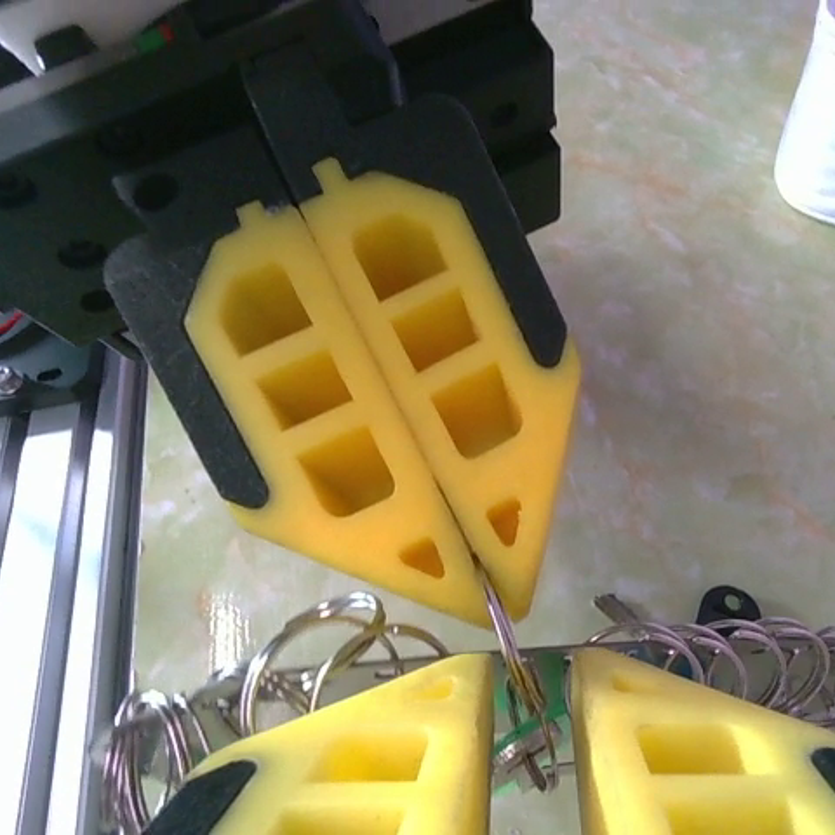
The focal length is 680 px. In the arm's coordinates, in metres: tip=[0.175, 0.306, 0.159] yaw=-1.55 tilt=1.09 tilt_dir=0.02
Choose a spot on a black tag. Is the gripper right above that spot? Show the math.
Black tag: at (719, 606)
Spot straight below the gripper: (533, 822)
Offset right in the picture: about 0.068 m
Offset up in the picture: about 0.067 m
Picture right, in the arm's axes = (cos(yaw), sin(yaw)) = (cos(-1.55), sin(-1.55)) = (0.021, -1.000)
Picture up, in the arm's axes = (-sin(yaw), cos(yaw)) = (1.000, 0.021)
Move = offset right * picture right + offset up * picture up = 0.068 * (0.021, -1.000) + 0.067 * (1.000, 0.021) = (0.068, -0.067) m
Goal = tip + move = (0.175, 0.306) + (0.068, -0.067) = (0.243, 0.239) m
Length of the move = sqrt(0.068^2 + (-0.067)^2) = 0.095 m
Lined up (within 0.02 m)? 0.095 >= 0.02, so no
